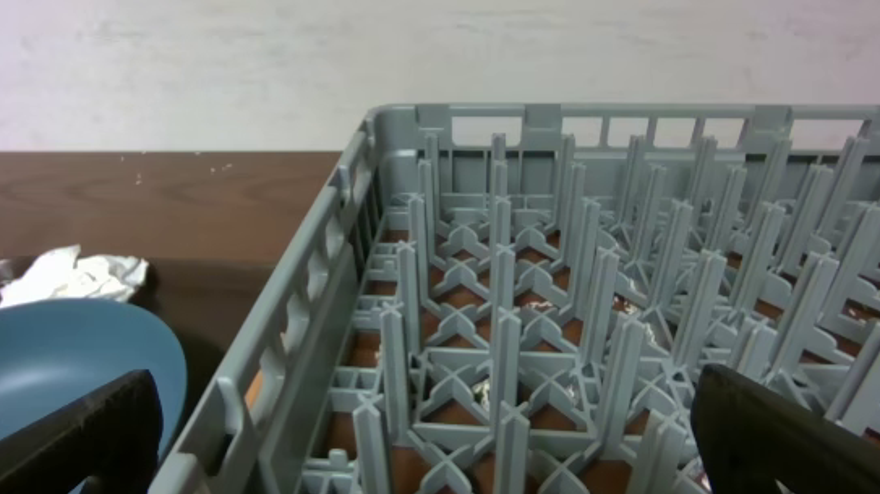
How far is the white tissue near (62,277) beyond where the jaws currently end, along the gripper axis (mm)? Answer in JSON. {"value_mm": 257}
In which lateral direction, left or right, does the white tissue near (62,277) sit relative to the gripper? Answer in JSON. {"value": "left"}
